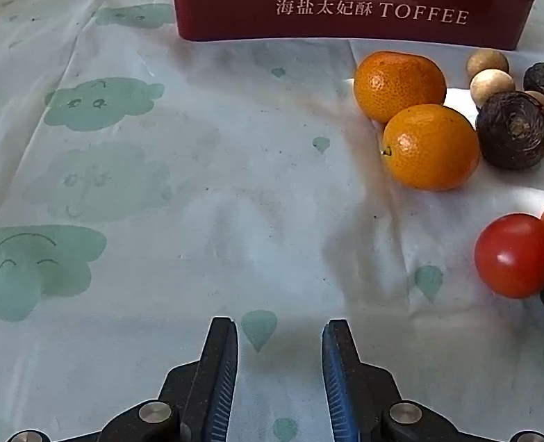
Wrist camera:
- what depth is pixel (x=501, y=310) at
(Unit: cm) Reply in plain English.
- Relative to the camera, pixel (x=501, y=310) sits at a depth of 14.0 cm.
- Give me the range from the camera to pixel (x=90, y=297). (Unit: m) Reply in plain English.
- Pixel (x=90, y=297) is at a depth of 0.141 m.
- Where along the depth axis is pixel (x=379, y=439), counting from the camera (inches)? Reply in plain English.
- Seen from the camera, pixel (x=379, y=439) lies at a depth of 2.9 in.
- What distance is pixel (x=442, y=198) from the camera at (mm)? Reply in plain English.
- In this image, the depth of pixel (x=442, y=198) is roughly 169 mm.
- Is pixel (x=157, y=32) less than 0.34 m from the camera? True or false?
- true
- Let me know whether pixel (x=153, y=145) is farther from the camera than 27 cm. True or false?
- false
